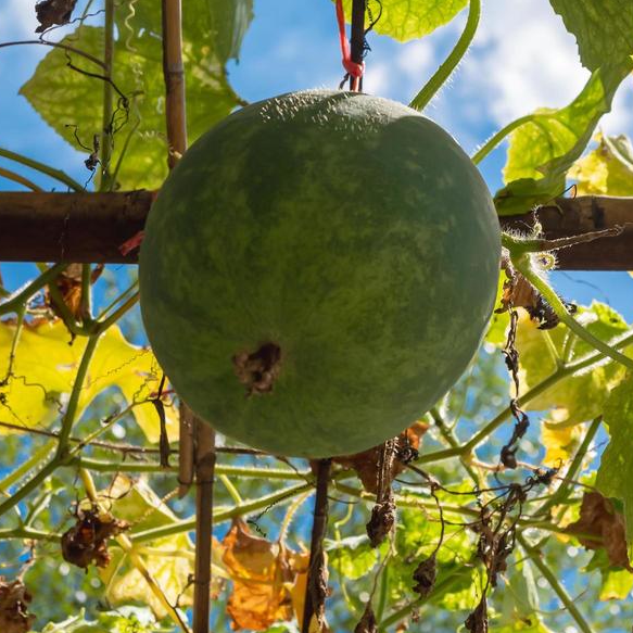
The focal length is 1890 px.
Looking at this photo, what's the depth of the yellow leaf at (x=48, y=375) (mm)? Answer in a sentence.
The yellow leaf at (x=48, y=375) sits about 1361 millimeters away.
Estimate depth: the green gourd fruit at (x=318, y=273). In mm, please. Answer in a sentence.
It's about 873 millimeters away.
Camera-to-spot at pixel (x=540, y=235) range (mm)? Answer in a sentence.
It's 1039 millimeters away.
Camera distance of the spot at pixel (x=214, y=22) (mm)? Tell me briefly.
About 1220 millimeters.
